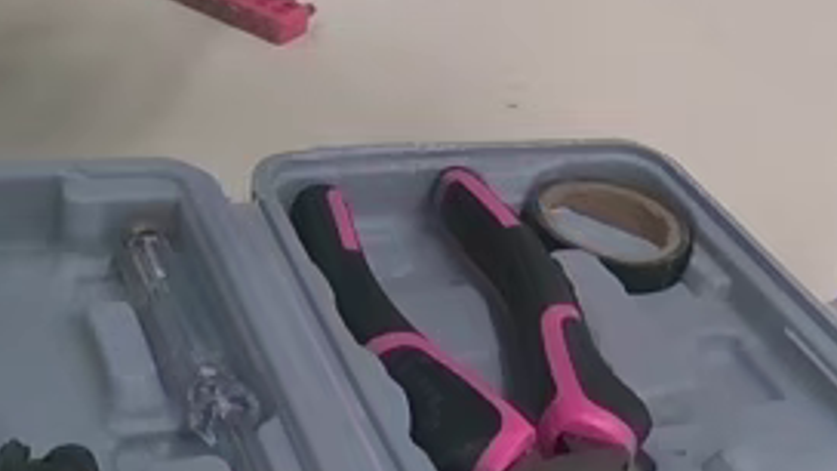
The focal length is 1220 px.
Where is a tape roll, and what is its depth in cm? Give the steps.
Location: (620, 226)
Opposite edges: (544, 187), (683, 265)
Apparent size = √((683 − 544)² + (265 − 187)²) = 159 px
Real size ≈ 4.2 cm
Depth = focal length × real size / apparent size = 1220 × 4.2 / 159 = 32.2 cm
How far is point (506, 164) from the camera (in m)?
0.315
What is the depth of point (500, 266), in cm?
28.0
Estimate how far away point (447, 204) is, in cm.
29.9
